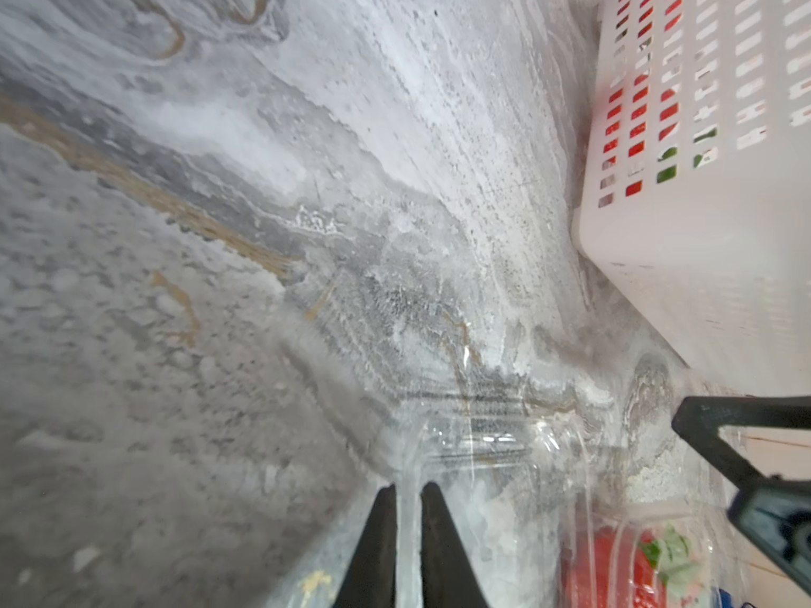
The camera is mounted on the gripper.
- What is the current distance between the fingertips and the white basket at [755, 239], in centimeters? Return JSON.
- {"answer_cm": 15.1}
